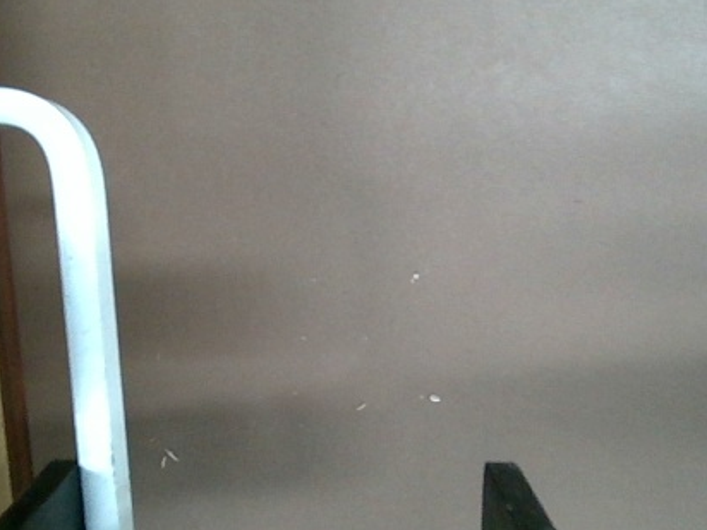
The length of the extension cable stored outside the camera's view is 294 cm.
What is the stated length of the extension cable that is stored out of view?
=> 294 cm
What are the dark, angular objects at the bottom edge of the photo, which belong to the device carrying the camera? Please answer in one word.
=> Gripper
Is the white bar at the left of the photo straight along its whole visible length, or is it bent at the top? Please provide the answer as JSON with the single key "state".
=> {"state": "bent at the top"}
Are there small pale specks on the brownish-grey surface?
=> Yes, several small pale specks are scattered on the surface.
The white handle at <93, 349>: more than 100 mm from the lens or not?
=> Yes
